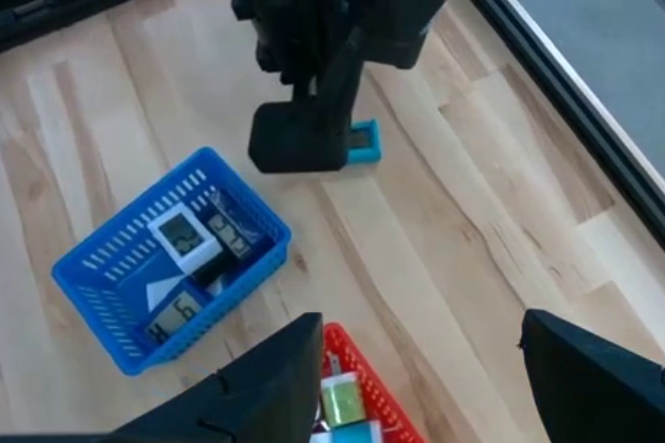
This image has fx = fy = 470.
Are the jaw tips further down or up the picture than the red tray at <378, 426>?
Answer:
up
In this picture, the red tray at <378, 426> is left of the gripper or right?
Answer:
left
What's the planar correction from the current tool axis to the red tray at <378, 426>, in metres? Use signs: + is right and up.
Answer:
(-0.019, -0.172)
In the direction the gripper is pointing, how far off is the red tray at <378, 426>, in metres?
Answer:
0.177
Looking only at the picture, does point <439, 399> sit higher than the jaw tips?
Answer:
no
